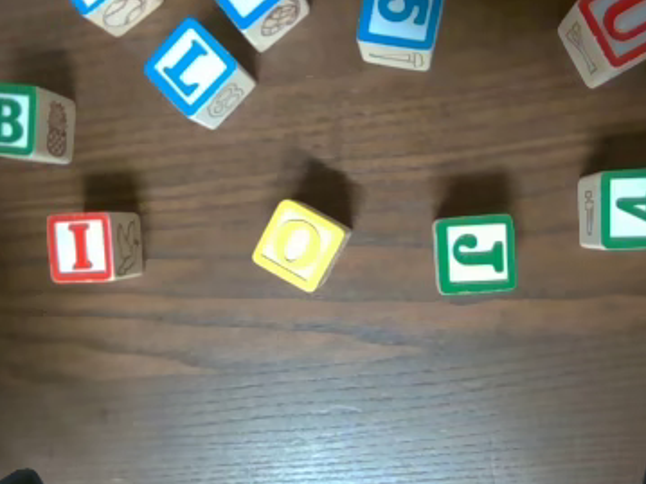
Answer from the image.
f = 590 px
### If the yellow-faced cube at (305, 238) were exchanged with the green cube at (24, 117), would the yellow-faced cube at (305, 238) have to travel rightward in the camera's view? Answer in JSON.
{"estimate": "no"}

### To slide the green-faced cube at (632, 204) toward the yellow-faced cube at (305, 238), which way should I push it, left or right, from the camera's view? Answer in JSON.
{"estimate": "left"}

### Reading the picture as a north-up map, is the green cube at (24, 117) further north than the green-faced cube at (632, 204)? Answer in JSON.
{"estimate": "yes"}

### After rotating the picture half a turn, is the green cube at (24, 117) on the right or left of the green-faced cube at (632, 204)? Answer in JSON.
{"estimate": "right"}

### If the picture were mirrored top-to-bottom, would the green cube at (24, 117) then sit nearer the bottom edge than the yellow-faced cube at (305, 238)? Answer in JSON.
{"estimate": "yes"}

